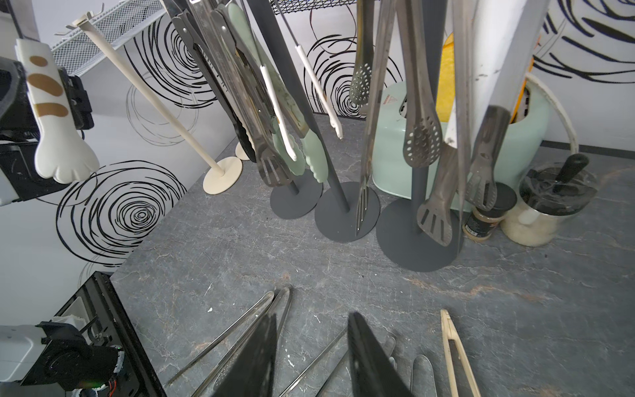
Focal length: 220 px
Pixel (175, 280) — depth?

0.534 m

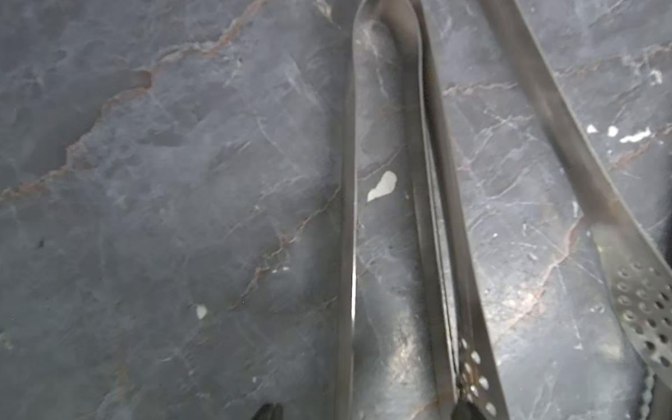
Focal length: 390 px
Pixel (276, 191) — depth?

0.118 m

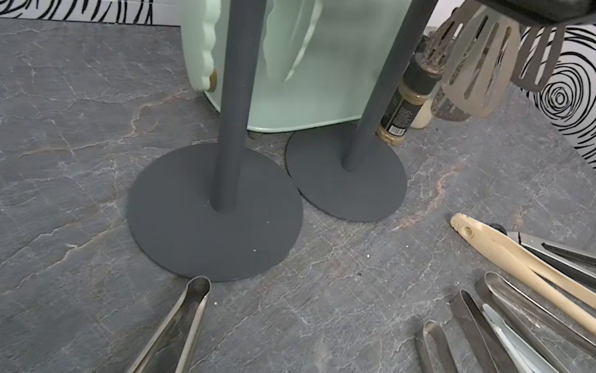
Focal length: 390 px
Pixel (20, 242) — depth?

0.325 m

